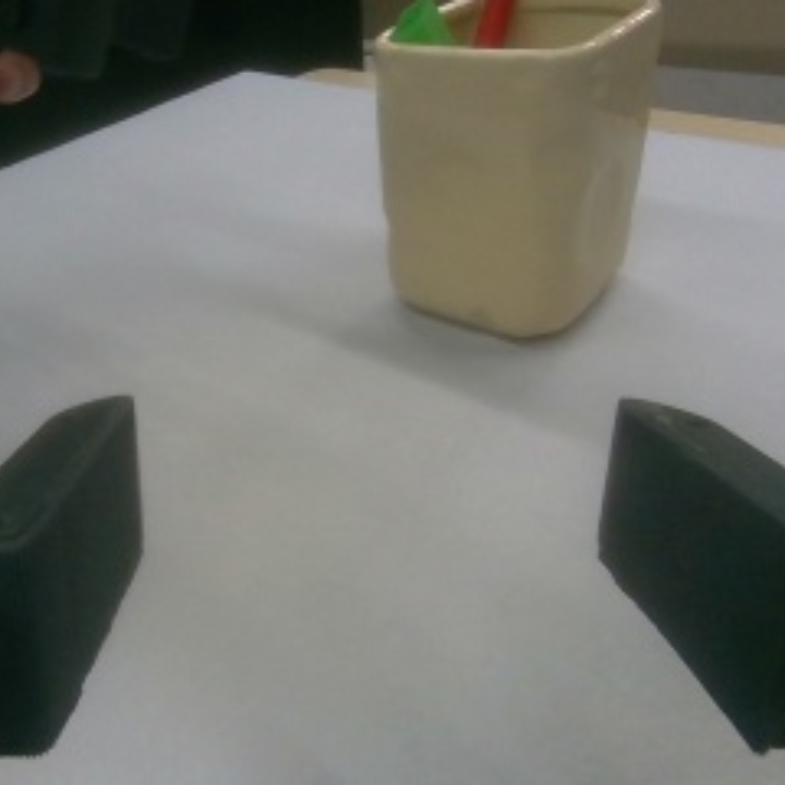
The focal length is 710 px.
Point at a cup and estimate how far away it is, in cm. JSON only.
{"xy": [511, 122], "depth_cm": 23.1}
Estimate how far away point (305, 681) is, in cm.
18.7
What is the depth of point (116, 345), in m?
0.326
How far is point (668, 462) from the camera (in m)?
0.079
